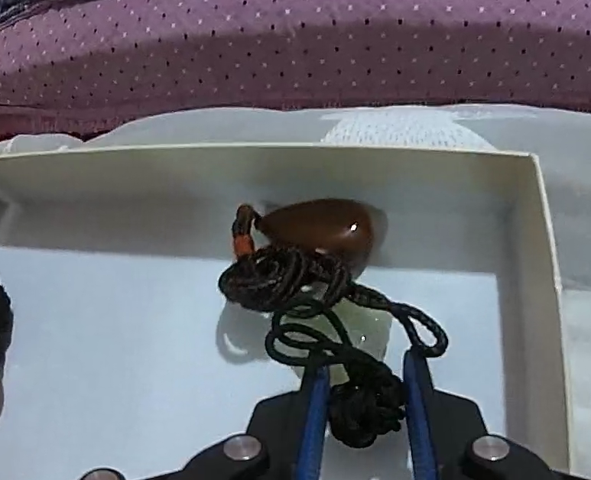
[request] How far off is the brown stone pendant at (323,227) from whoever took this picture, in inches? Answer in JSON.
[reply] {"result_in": 5.8}
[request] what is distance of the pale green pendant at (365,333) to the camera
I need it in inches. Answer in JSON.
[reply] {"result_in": 5.1}
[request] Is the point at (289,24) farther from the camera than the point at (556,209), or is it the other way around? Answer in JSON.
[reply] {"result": "point at (289,24)"}
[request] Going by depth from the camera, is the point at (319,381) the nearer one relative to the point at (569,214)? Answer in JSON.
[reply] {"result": true}
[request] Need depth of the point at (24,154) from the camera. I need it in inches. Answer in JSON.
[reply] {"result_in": 6.3}
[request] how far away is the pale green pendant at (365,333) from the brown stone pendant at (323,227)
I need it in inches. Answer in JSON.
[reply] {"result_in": 1.4}
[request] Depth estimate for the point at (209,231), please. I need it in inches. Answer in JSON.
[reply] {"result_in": 6.5}
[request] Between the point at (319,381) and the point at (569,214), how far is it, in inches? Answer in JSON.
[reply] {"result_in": 4.3}
